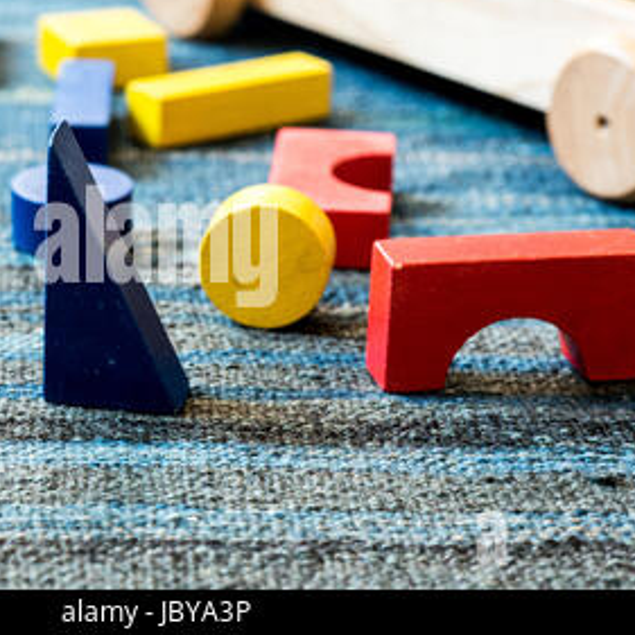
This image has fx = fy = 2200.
(1) which is deeper the wooden toy block located at (100, 306) or the yellow block located at (229, 98)
Solution: Looks like the yellow block.
(2) Estimate how far from the lens the red c-shaped block located at (509, 288) is. I need it in centimeters.
Solution: The red c-shaped block located at (509, 288) sits about 47.0 centimeters away.
(3) Where along the depth axis is the surface at (285, 333), counting from the camera? I need it in centimeters.
Solution: I'd estimate 50.4 centimeters.
(4) distance camera the surface at (364, 145)
I need it in centimeters.
Solution: The surface at (364, 145) sits about 56.8 centimeters away.
(5) Guess how far the surface at (105, 398) is from the lens. I need it in centimeters.
Solution: 47.1 centimeters from the camera.
